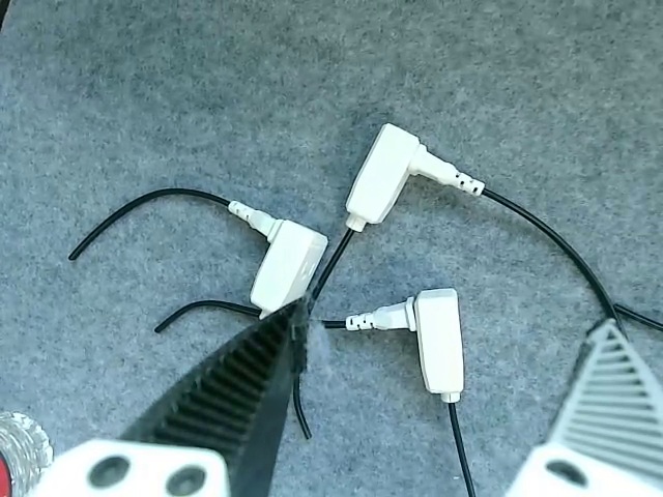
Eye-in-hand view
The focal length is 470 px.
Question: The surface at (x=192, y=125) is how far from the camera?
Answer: About 11.3 in

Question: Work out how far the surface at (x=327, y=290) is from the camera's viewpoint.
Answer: About 10.7 in

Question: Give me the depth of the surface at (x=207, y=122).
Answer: About 11.2 in

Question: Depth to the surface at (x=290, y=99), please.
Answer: About 10.8 in

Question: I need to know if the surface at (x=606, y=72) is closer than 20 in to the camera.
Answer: Yes

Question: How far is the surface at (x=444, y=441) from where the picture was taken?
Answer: About 10.2 in

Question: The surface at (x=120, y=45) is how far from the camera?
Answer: About 11.6 in

